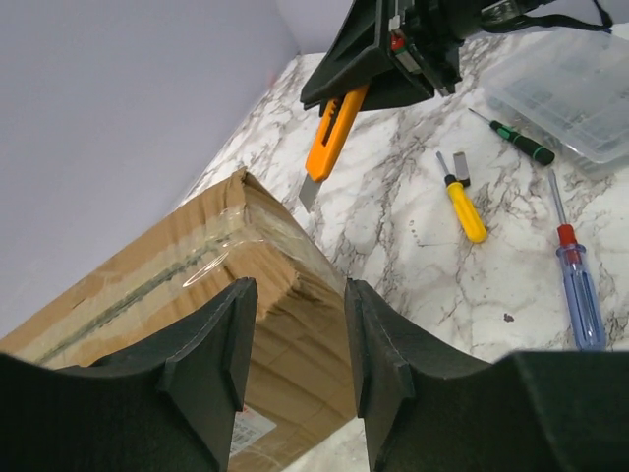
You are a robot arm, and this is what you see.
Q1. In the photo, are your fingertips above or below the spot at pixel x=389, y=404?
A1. Above.

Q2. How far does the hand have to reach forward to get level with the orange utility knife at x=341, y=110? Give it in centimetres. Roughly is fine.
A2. About 17 centimetres.

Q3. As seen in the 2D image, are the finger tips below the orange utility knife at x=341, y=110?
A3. Yes.

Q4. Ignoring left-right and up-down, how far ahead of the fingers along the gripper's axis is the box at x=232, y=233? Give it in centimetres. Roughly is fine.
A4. About 9 centimetres.

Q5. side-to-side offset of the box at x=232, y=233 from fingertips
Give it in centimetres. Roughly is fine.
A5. Left by 5 centimetres.

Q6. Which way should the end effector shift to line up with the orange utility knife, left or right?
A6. Right.

